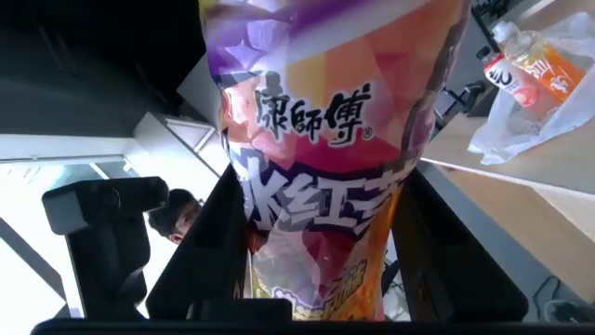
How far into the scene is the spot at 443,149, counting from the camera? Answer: 112.5 cm.
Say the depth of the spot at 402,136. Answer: 7.5 cm.
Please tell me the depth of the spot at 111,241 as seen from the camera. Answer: 19.2 cm.
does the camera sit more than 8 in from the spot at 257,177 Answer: No.
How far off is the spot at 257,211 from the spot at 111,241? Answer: 15.3 cm.
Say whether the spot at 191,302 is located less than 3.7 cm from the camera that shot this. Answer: No.
